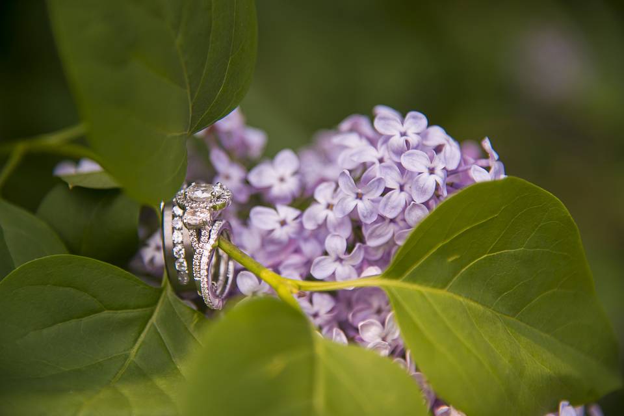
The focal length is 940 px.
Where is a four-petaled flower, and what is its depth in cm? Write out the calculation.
Position in the image: (396, 192)
Opposite edges: (394, 217), (395, 164)
Apparent span = √((395 - 394)² + (217 - 164)²) = 53 px
Physical span ≈ 1.1 cm
Depth = focal length · physical span / apparent span = 940 · 1.1 / 53 = 19.5 cm
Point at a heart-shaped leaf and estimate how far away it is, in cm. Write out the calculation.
Position in the image: (93, 221)
Opposite edges: (42, 201), (137, 240)
Apparent span = √((137 - 42)² + (240 - 201)²) = 103 px
Physical span ≈ 2.2 cm
Depth = focal length · physical span / apparent span = 940 · 2.2 / 103 = 20.1 cm
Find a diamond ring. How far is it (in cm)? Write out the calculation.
Position in the image: (197, 242)
Opposite edges: (194, 183), (209, 307)
Apparent span = √((209 - 194)² + (307 - 183)²) = 125 px
Physical span ≈ 2.6 cm
Depth = focal length · physical span / apparent span = 940 · 2.6 / 125 = 19.6 cm
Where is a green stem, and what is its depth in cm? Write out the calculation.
Position in the image: (292, 284)
Opposite edges: (219, 246), (383, 284)
Apparent span = √((383 - 219)² + (284 - 246)²) = 168 px
Physical span ≈ 3.1 cm
Depth = focal length · physical span / apparent span = 940 · 3.1 / 168 = 17.3 cm
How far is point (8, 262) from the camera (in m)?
0.187
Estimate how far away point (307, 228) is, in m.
0.199
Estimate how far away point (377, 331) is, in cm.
18.9
